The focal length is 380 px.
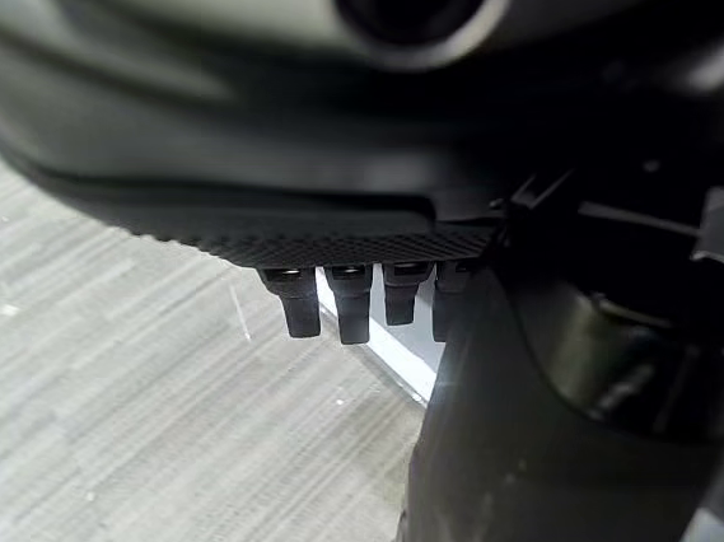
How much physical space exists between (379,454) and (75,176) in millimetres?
481

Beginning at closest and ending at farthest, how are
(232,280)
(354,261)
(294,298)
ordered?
(354,261)
(294,298)
(232,280)

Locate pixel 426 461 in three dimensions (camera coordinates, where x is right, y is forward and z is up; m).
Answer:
(0.013, 0.073, -0.037)

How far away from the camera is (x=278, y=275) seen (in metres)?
0.121

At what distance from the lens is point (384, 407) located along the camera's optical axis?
50.2 centimetres

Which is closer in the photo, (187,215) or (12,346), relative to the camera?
(187,215)

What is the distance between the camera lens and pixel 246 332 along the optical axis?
583 millimetres

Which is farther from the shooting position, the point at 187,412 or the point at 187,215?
the point at 187,412

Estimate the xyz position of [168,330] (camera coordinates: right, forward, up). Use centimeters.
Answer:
(-28.4, 58.3, -8.8)

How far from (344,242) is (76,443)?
58.0 centimetres

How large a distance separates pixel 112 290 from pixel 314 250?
2.163 ft

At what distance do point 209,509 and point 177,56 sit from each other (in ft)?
1.708

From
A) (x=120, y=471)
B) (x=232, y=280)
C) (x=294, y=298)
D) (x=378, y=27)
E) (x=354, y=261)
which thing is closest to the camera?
(x=378, y=27)

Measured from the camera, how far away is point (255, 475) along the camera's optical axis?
0.463m

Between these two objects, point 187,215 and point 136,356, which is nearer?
point 187,215

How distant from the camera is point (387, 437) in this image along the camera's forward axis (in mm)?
482

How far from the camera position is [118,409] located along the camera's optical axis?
20.08 inches

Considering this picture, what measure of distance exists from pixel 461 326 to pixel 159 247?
70.7 cm

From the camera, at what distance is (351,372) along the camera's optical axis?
0.535 metres

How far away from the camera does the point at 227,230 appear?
70mm

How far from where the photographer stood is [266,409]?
0.513 metres

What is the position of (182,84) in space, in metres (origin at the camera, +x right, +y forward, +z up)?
(-0.022, 0.050, 0.022)
